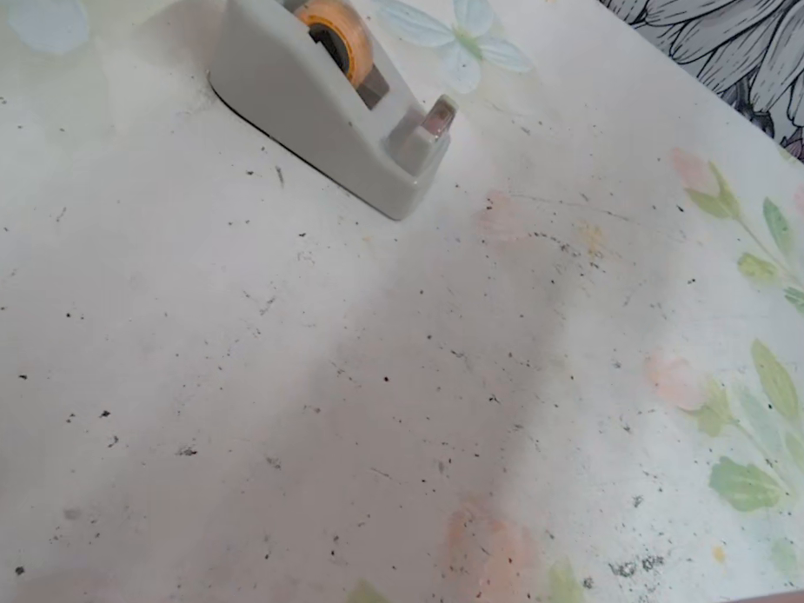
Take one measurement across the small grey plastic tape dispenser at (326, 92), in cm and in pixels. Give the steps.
True span ~ 6.2 cm
Endpoints: (288, 148), (368, 32)
Span in the image = sqrt((368 - 288)**2 + (148 - 32)**2) = 141 px
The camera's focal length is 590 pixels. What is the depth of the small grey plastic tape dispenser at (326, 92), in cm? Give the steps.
Depth = focal length * true span / span in the image = 590 * 6.2 / 141 = 25.9 cm
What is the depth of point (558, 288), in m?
0.325
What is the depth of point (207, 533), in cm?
20.4
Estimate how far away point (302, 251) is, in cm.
27.0
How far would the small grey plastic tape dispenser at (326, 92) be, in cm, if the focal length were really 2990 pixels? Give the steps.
Depth = focal length * true span / span in the image = 2990 * 6.2 / 141 = 131.5 cm
